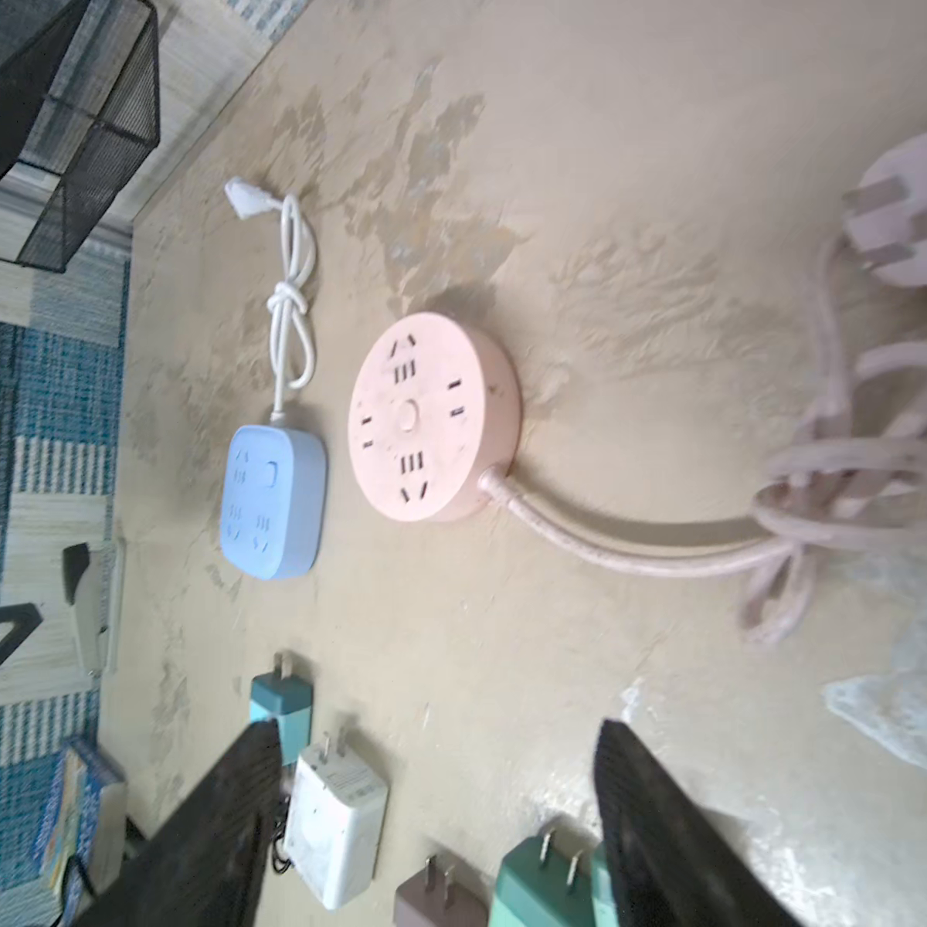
Work out how far the round pink power strip at (438, 403) is from the camera's viewpoint. Round it.
Answer: The camera is 26 centimetres from the round pink power strip at (438, 403).
